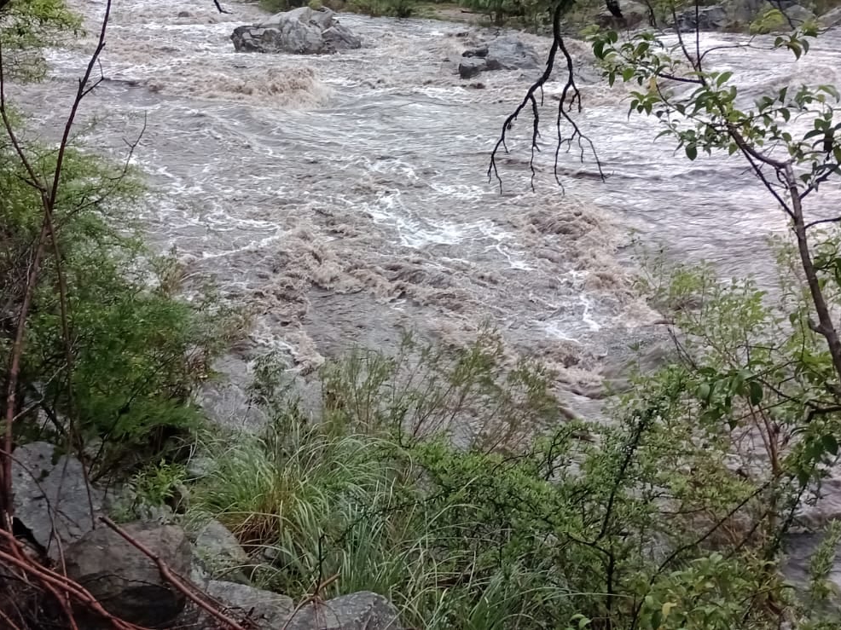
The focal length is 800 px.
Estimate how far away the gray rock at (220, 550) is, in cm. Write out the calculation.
Opposite edges: (205, 522), (246, 581)
Actual span ~ 27.9 cm
Span in the image = sqrt((246 - 205)**2 + (581 - 522)**2) = 72 px
Depth = focal length * actual span / span in the image = 800 * 27.9 / 72 = 310.0 cm
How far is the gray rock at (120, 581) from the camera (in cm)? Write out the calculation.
Opposite edges: (64, 568), (192, 568)
Actual span ~ 33.9 cm
Span in the image = 192 - 64 = 128 px
Depth = focal length * actual span / span in the image = 800 * 33.9 / 128 = 211.9 cm
